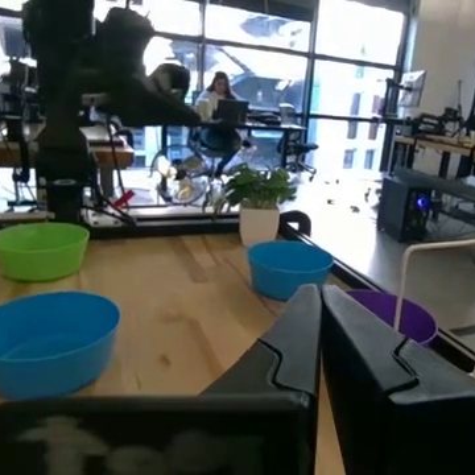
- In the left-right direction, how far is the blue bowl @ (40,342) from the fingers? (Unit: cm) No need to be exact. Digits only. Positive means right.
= -25
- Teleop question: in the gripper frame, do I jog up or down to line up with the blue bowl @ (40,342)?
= down
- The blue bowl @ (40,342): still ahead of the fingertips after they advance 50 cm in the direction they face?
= No
